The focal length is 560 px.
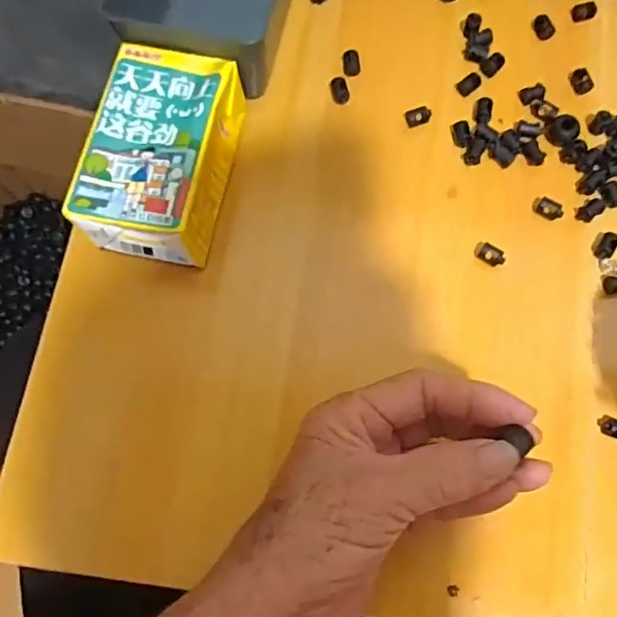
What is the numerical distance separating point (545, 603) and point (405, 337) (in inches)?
5.91

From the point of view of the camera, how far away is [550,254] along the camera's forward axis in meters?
0.315

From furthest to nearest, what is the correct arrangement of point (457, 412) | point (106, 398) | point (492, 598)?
point (106, 398)
point (492, 598)
point (457, 412)

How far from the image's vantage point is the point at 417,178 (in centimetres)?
33.3

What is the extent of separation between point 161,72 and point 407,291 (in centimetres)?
17.7

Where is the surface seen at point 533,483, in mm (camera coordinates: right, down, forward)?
(92, 72, 218)

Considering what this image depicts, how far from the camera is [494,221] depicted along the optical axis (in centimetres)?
32.4

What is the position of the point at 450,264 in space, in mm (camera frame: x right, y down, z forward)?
(81, -24, 315)

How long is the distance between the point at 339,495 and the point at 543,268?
0.634 ft

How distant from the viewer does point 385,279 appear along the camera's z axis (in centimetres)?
31.3

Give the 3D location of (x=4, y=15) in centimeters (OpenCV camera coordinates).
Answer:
(-40.9, -39.3, 82.2)

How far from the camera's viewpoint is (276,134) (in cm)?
35.0

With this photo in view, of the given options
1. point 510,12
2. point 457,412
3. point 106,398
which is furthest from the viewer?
point 510,12

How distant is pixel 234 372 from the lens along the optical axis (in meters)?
0.297

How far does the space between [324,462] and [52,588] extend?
0.827 feet

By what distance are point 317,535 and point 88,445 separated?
0.153 metres

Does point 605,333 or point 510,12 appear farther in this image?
point 510,12

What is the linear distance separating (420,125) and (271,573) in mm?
268

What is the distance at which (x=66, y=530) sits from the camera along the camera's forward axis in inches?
10.80

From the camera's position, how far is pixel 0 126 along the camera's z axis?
0.818m

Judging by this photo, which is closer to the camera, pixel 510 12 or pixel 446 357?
pixel 446 357

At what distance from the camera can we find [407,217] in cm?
32.6

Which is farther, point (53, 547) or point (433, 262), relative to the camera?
point (433, 262)
